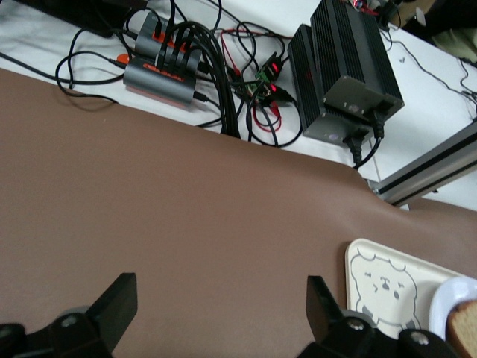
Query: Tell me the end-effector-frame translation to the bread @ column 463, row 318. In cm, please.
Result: Move the gripper 29.0cm right, 12.6cm down and 18.7cm forward.
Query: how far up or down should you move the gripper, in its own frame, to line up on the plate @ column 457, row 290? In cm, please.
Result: In the gripper frame, the vertical correction needed to align with the plate @ column 457, row 290 is 10.4cm down.
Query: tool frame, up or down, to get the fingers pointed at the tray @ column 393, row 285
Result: In the gripper frame, the vertical direction toward the tray @ column 393, row 285 is down.
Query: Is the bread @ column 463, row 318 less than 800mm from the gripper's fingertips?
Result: Yes.
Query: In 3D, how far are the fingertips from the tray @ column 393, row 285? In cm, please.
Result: Roughly 32.9cm.
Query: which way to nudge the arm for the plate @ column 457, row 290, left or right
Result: Going by the photo, right.
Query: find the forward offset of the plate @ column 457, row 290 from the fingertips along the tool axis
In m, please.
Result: The plate @ column 457, row 290: 0.217m.
